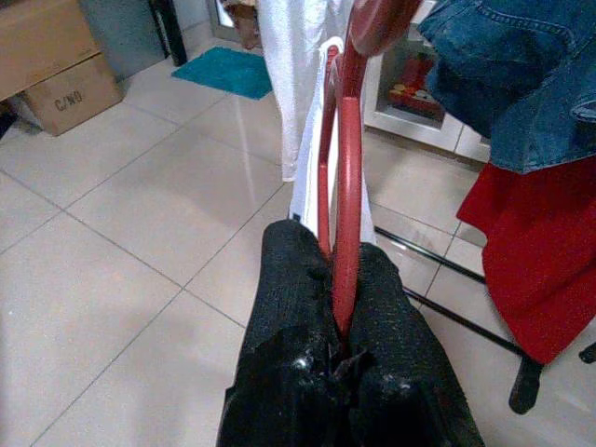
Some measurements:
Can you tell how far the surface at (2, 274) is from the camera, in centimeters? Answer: Estimated at 102.8 cm.
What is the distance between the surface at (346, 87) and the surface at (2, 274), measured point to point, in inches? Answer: My estimate is 50.2 in.
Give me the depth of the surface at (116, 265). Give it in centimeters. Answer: 102.6 cm from the camera.
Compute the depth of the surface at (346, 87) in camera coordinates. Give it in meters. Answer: The depth is 0.069 m.
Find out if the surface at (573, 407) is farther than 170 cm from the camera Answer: No
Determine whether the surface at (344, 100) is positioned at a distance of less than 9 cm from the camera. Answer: Yes
